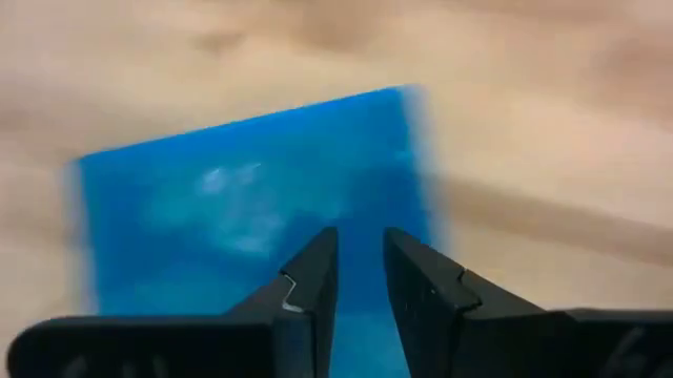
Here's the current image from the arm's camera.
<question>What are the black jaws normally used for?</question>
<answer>Gripping and picking things up</answer>
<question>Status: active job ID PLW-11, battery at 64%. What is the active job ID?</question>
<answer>The active job ID is PLW-11.</answer>
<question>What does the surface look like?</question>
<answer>It is a pale, light-brown surface that looks like wood.</answer>
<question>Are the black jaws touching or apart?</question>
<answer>The black jaws are apart, with a gap between their tips.</answer>
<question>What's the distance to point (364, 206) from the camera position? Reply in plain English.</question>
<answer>The estimated depth of point (364, 206) from the camera is 158 millimeters.</answer>
